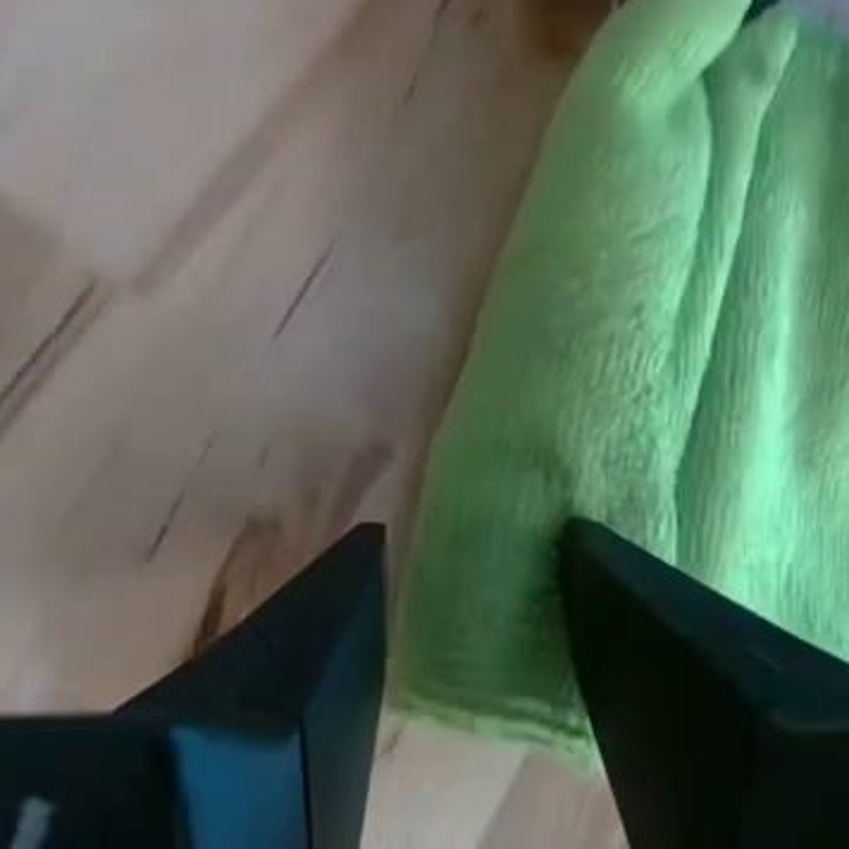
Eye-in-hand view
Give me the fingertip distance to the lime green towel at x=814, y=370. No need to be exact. 78 millimeters
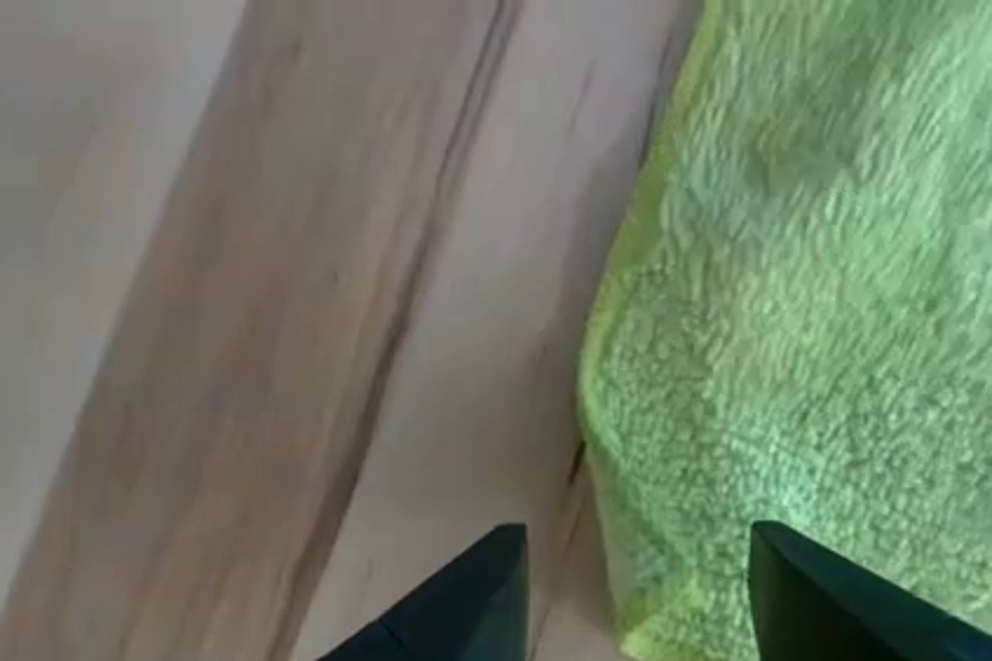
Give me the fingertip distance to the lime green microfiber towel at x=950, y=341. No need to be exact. 65 millimeters
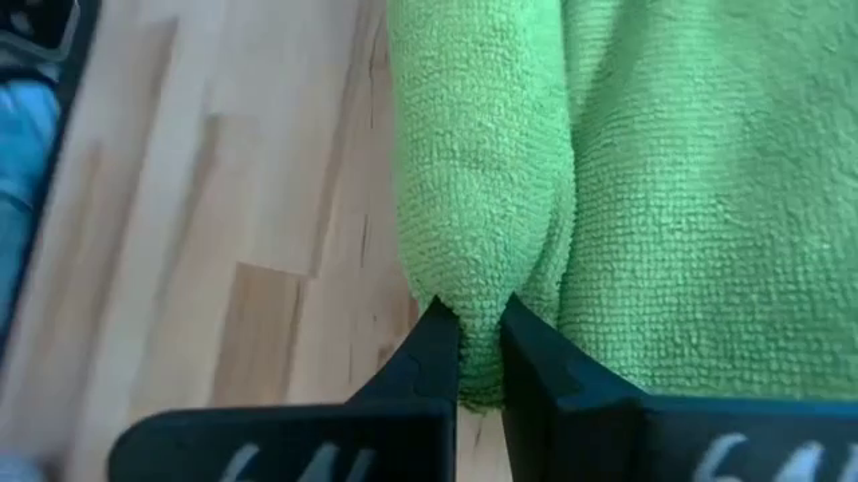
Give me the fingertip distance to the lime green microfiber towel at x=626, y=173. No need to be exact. 52 millimeters
